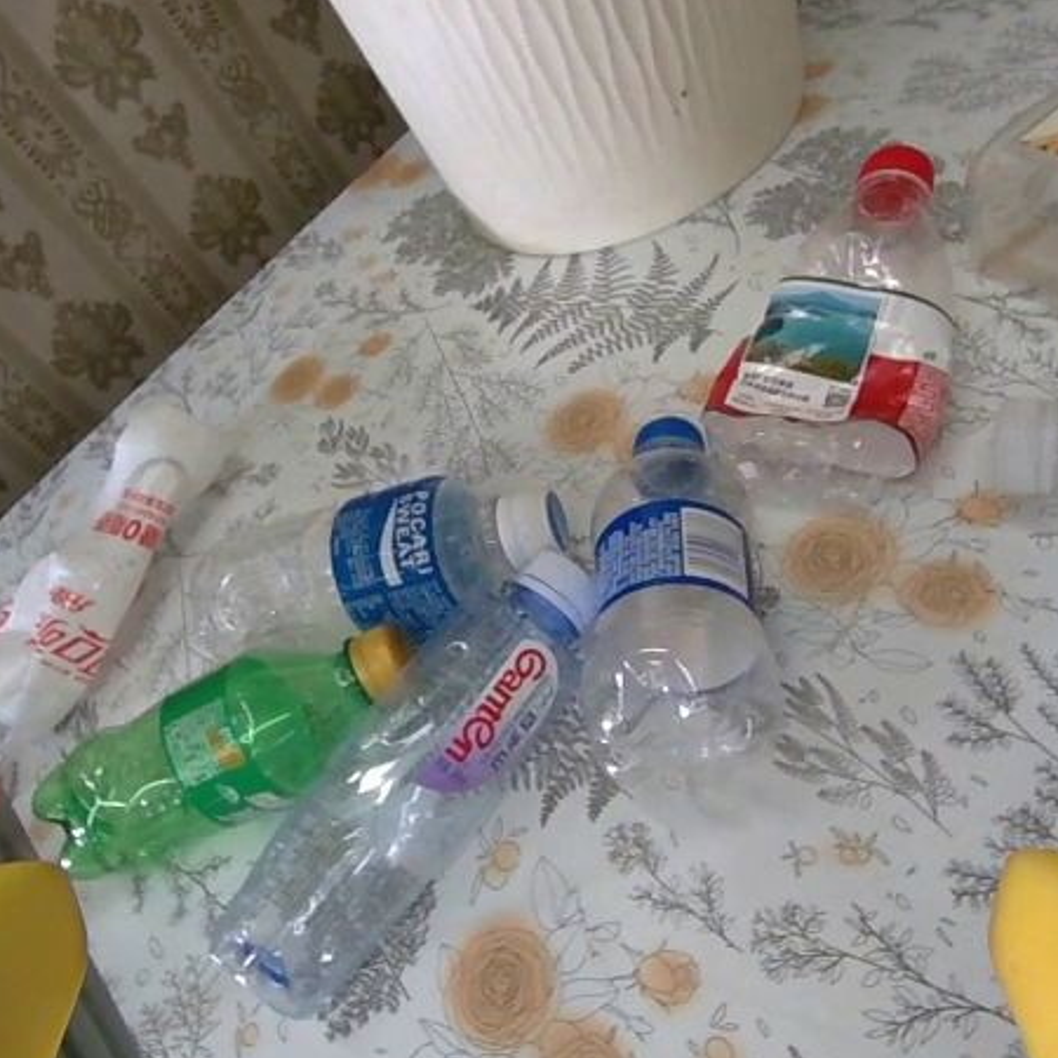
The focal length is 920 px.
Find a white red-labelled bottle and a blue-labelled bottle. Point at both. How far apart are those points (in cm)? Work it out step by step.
White red-labelled bottle: pixel (831, 400), depth ≈ 34.7 cm
Blue-labelled bottle: pixel (396, 556), depth ≈ 35.8 cm
Gap across the image ≈ 17.6 cm
Depth gap = 35.8 − 34.7 = 1.1 cm
Straight-line distance = √(gap across the image² + depth gap²) = √(17.6² + 1.1²) = 17.6 cm
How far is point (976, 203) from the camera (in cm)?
37.6
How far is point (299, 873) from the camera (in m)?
0.313
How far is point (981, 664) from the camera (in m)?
0.302
